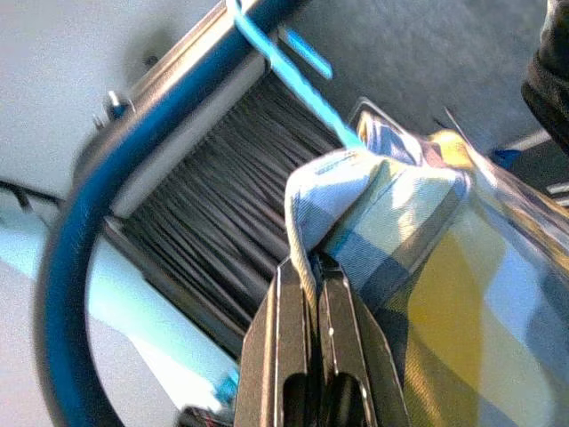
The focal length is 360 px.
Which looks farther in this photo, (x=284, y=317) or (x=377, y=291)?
(x=377, y=291)

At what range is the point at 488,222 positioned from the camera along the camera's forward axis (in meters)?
0.12

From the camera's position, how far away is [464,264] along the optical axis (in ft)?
0.36

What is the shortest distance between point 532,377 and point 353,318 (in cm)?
6.3

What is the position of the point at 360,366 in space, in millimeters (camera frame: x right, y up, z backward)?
(13, -28, -67)

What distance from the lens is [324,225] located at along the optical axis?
0.362 feet

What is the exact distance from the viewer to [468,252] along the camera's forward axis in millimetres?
114

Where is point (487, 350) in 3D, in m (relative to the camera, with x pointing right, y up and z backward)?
(0.054, -0.037, -0.101)

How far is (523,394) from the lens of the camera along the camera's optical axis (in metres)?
0.10

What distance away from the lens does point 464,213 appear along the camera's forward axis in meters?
0.12

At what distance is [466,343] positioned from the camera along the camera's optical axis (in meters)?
0.10

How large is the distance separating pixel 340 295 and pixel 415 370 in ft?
0.12

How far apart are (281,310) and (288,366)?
14 mm

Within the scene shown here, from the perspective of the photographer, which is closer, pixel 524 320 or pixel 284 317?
pixel 284 317

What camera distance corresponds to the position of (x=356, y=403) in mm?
66

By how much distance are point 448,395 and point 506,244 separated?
57 millimetres
